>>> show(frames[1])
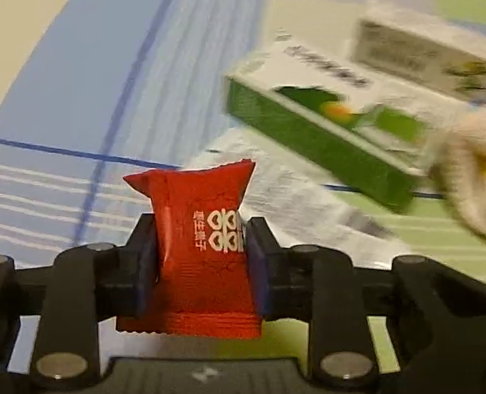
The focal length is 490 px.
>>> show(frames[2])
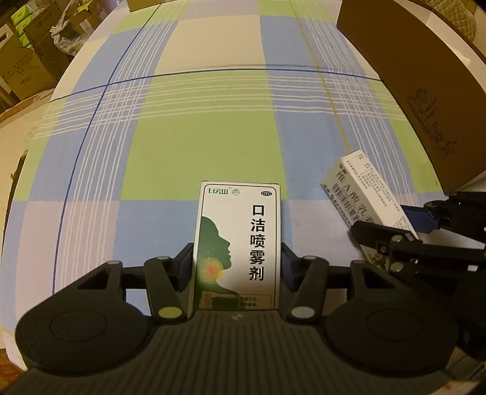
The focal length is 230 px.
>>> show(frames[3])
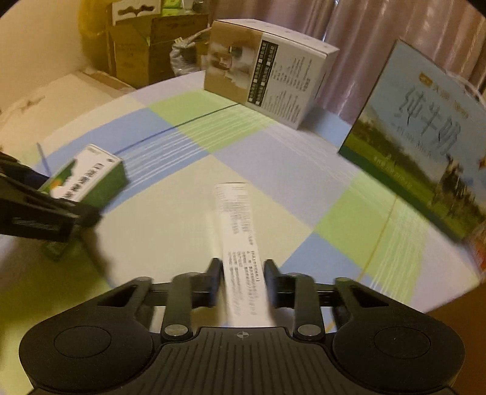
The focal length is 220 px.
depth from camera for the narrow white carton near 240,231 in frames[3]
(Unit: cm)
13.9 centimeters or so.
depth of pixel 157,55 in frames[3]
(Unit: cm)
Depth: 74.5 centimeters.
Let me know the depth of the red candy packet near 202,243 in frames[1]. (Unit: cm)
That's 14.2 centimeters.
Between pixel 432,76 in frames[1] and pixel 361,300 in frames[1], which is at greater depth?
Pixel 432,76 in frames[1] is deeper.
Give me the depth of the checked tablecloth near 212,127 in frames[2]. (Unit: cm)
Estimated at 21.5 centimeters.
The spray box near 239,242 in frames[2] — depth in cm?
Roughly 13.7 centimeters.
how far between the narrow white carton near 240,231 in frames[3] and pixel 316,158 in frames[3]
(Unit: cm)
Best guess: 20.3 centimeters.
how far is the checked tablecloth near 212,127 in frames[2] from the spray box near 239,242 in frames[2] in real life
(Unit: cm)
12.5 centimeters
